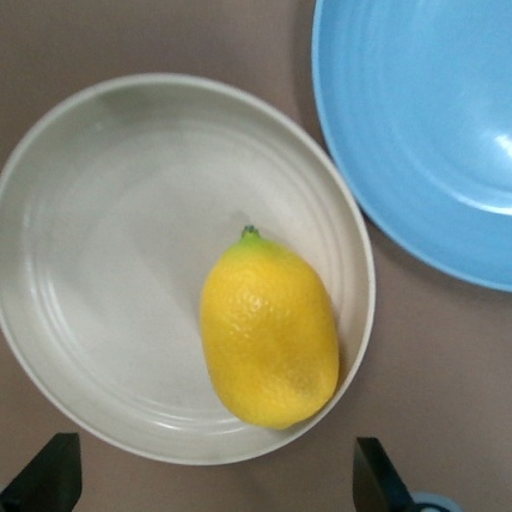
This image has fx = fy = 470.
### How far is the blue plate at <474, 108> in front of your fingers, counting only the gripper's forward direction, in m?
0.043 m

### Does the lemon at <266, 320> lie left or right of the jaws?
right

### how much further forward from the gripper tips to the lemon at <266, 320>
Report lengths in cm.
3.0 cm

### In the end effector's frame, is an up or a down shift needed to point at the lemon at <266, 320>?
up

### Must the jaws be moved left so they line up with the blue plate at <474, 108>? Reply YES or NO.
NO

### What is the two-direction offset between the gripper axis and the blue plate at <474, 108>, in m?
0.107 m right, 0.134 m up

